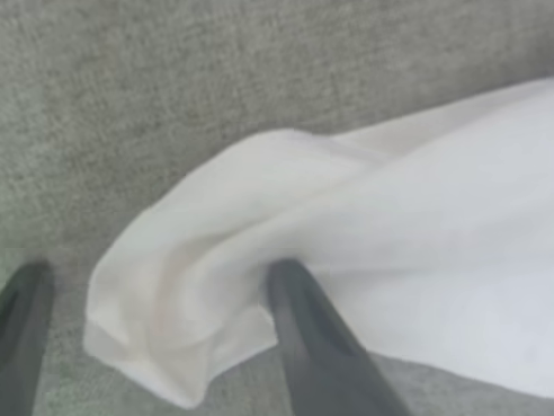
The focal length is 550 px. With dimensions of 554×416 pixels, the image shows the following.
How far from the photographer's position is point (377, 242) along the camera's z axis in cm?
9.1

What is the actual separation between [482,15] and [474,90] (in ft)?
0.04

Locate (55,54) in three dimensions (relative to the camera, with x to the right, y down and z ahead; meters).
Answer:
(-0.036, -0.025, 0.087)

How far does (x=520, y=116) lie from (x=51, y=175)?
0.246 feet

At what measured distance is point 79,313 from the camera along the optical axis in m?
0.10

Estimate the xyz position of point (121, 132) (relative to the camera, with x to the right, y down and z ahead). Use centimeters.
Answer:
(-2.6, -1.3, 9.1)

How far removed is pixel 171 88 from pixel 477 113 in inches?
2.08

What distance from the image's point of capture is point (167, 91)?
0.09 m

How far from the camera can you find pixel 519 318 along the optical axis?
0.10 meters

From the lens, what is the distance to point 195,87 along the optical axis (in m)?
0.09

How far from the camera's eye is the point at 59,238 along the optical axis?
9.2cm

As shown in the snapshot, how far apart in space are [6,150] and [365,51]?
63 mm

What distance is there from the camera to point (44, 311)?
0.285 ft

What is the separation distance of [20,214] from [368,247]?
0.193ft

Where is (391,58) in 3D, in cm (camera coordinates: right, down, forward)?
(1.9, -2.5, 9.9)

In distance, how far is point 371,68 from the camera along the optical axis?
0.10 m

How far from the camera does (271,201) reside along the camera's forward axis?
0.09m

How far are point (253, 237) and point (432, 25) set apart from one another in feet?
0.15
